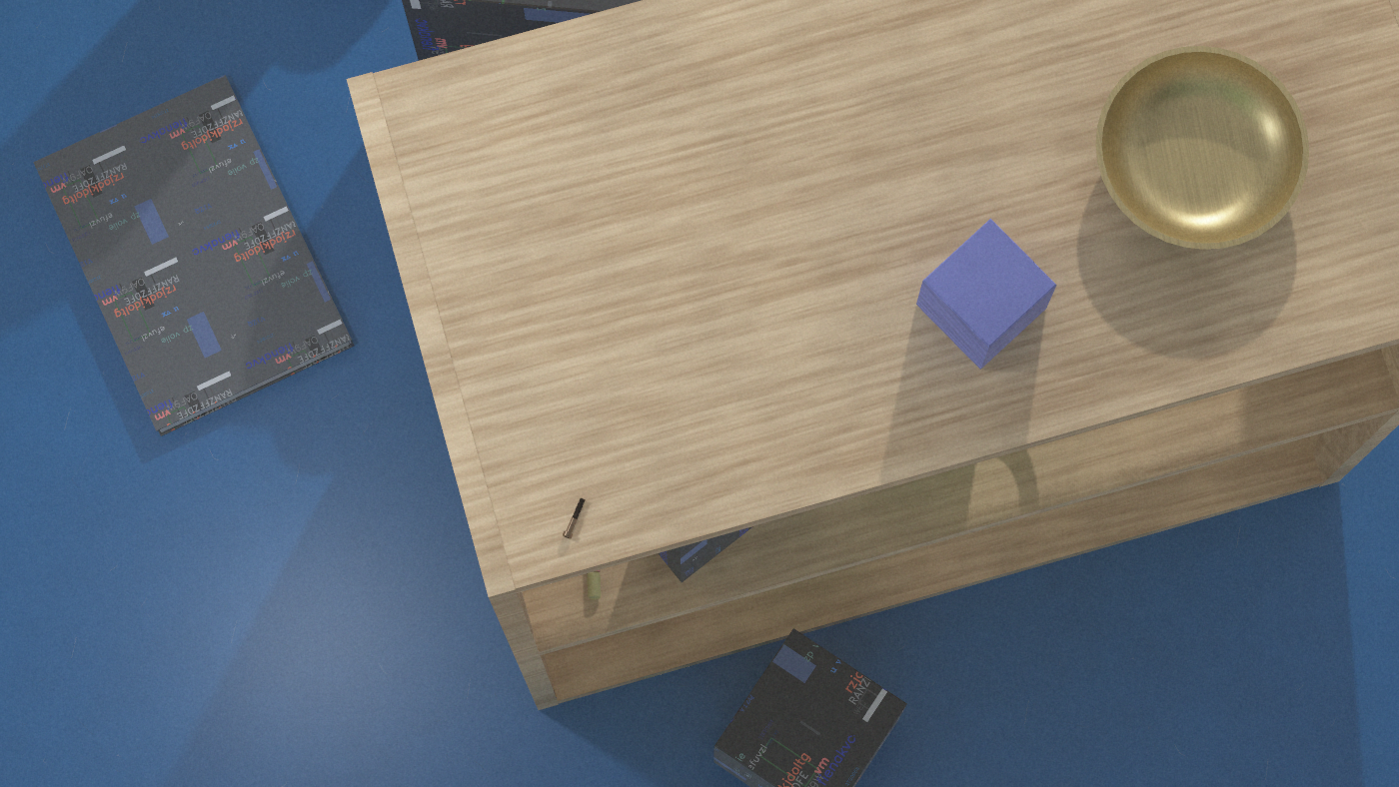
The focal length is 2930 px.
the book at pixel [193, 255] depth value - 6.1 feet
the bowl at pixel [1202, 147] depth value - 4.7 feet
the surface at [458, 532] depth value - 6.0 feet
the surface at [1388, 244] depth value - 4.7 feet
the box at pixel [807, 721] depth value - 5.7 feet
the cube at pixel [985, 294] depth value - 4.5 feet
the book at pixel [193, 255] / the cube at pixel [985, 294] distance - 2.2 feet
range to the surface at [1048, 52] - 4.8 feet
